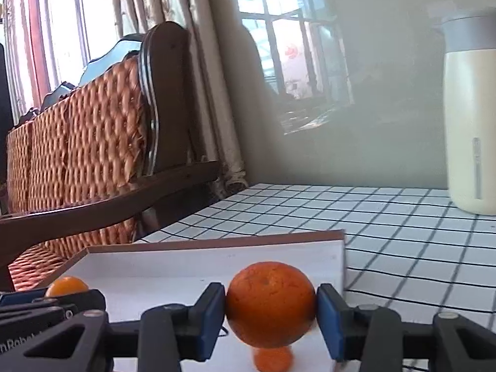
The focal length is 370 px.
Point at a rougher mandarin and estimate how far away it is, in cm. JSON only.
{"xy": [271, 304], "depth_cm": 12.3}
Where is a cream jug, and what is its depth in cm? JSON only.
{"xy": [490, 115], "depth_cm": 38.5}
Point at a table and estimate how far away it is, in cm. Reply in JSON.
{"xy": [478, 274], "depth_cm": 31.0}
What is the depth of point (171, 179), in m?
0.705
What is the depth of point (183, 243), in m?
0.411
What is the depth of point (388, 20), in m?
0.553
